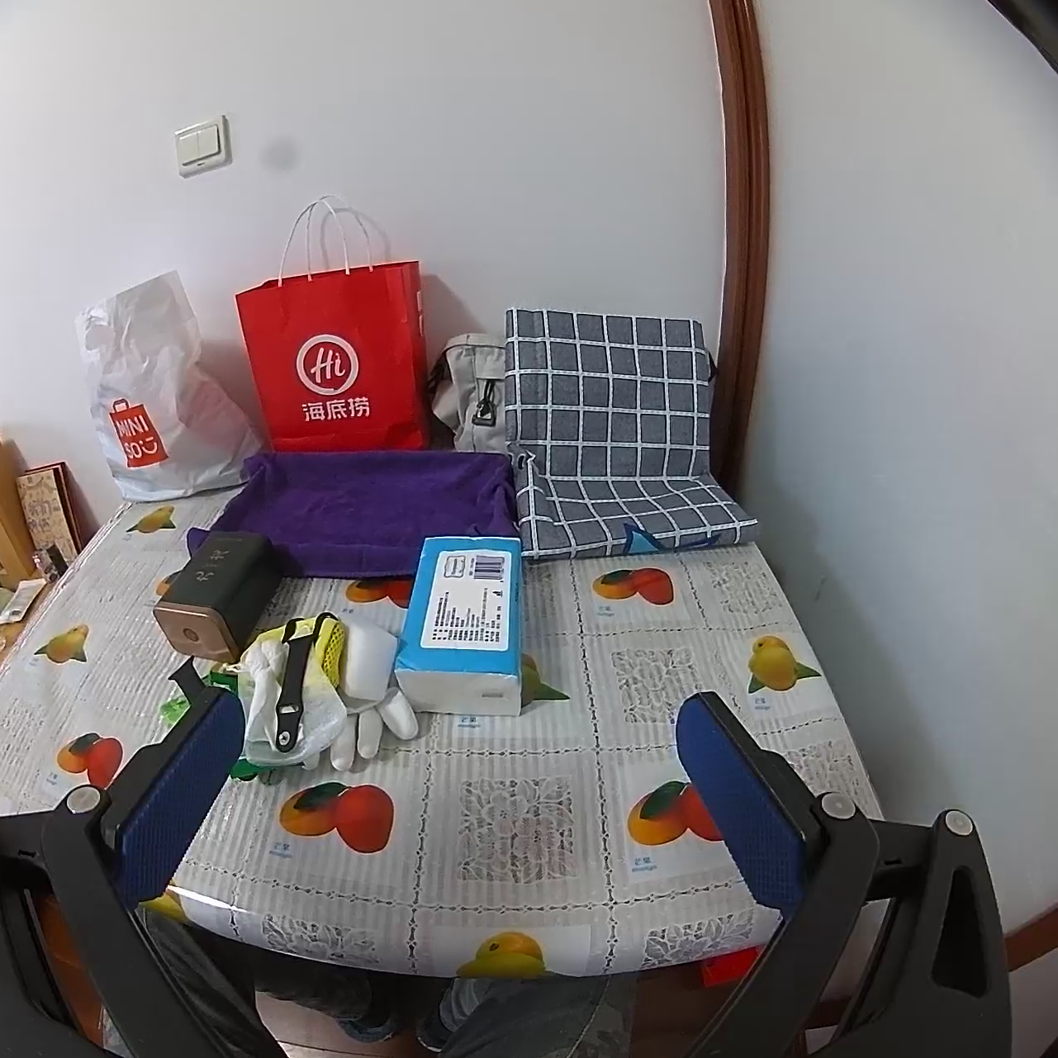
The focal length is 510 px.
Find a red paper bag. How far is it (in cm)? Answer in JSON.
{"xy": [339, 358], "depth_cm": 62.0}
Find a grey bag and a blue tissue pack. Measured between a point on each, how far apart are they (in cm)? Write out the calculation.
Grey bag: pixel (472, 391), depth ≈ 66.3 cm
Blue tissue pack: pixel (463, 622), depth ≈ 38.5 cm
Difference in the image plane ≈ 26.7 cm
Depth difference = 66.3 − 38.5 = 27.8 cm
Total distance = √(difference in the image plane² + depth difference²) = √(26.7² + 27.8²) = 38.5 cm
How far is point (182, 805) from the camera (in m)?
0.07
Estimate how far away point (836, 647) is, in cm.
51.5
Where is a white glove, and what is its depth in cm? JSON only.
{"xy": [368, 721], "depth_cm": 36.0}
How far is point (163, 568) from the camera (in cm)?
55.3
